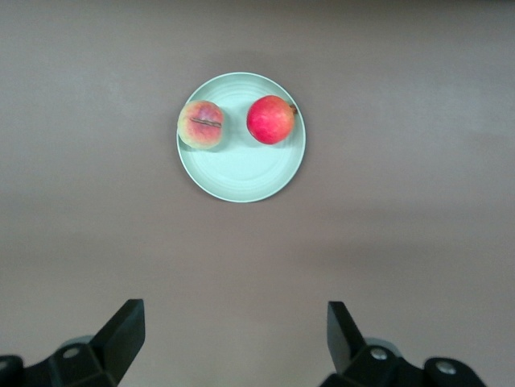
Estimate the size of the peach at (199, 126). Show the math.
True size: about 7.9 cm
Edge pixels: (198, 148), (202, 101)
Size in the image = sqrt((202 - 198)^2 + (148 - 101)^2) = 47 px
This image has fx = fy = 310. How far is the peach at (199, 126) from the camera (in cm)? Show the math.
Depth = focal length * true size / size in the image = 310 * 7.9 / 47 = 52.1 cm
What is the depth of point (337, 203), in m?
0.598
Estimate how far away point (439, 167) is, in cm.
58.9
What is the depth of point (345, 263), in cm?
61.9
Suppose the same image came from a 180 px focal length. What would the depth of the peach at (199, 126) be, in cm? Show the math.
Depth = focal length * true size / size in the image = 180 * 7.9 / 47 = 30.3 cm
